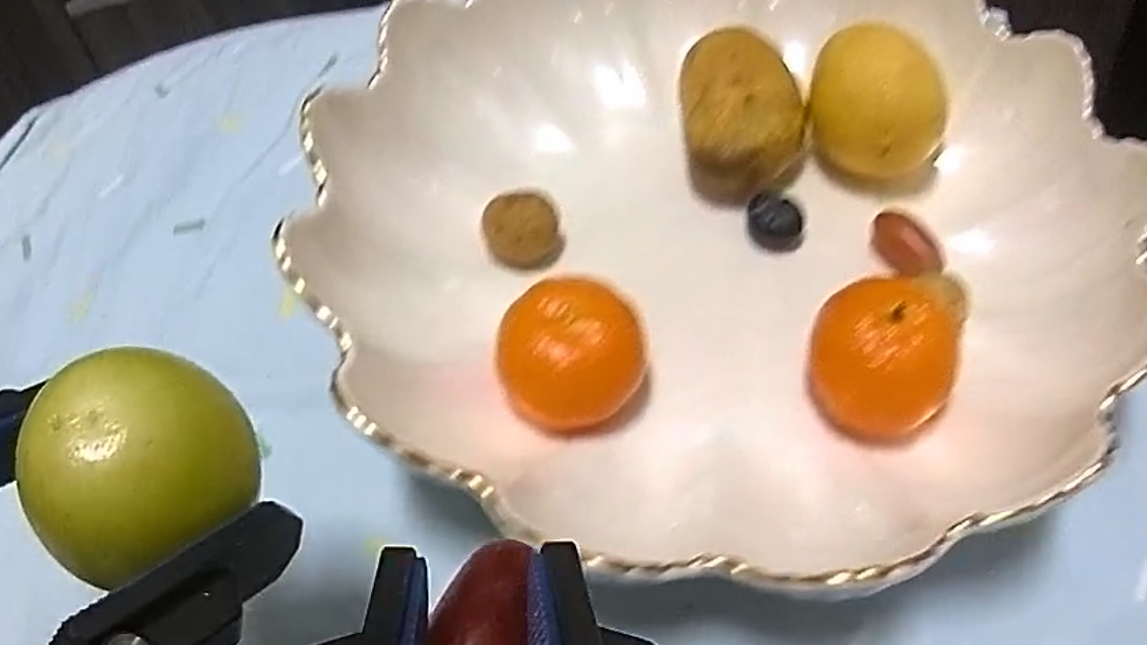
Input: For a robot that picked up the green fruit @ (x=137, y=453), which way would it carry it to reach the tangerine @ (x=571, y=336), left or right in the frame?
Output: right
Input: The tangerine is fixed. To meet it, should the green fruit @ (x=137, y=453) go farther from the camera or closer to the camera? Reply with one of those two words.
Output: farther
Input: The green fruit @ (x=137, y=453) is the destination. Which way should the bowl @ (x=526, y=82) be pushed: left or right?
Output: left
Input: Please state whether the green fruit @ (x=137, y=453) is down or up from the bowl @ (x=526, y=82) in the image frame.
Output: down
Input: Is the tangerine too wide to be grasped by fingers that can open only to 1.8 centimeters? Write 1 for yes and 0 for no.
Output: 1
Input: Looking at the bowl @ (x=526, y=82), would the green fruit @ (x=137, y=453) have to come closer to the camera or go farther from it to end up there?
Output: farther
